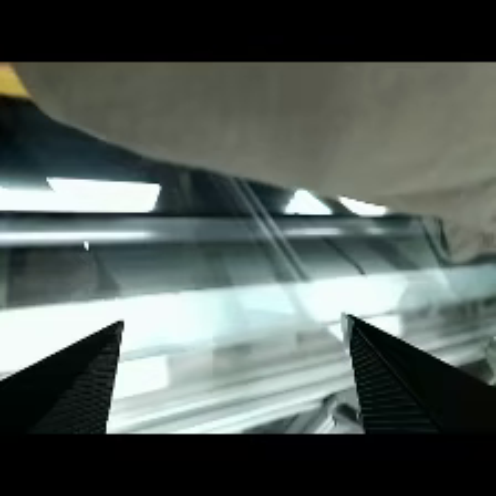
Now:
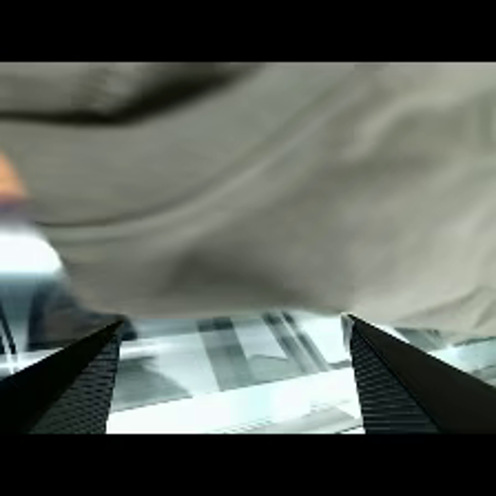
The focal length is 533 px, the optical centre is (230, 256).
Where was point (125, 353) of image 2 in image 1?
[103, 237]
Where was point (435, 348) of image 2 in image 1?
[439, 269]
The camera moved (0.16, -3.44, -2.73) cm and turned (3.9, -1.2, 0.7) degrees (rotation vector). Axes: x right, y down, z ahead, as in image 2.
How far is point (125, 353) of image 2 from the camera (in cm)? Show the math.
Same point in image 1: (103, 237)
Lens distortion: small
Without the rotation = (103, 237) rotated by (-3.9, 1.2, -0.7) degrees = (115, 275)
Parallax in y = 275 − 353 = -78 px
Pixels from centre = 275 − 256 = 19 px
Depth = (focal length × move down − pixels from centre × move ahead) / parallax = (533 × (-3.44) − 19 × (-2.73)) / (-78) = (-1833.52 − (-51.87)) / (-78) = -1781.65 / (-78) = 22.8 cm
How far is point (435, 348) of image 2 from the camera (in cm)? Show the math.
Same point in image 1: (439, 269)
Lens distortion: small
Without the rotation = (439, 269) rotated by (-3.9, 1.2, -0.7) degrees = (453, 303)
Parallax in y = 303 − 348 = -45 px
Pixels from centre = 303 − 256 = 47 px
Depth = (focal length × move down − pixels from centre × move ahead) / parallax = (533 × (-3.44) − 47 × (-2.73)) / (-45) = (-1833.52 − (-128.31)) / (-45) = -1705.21 / (-45) = 37.9 cm
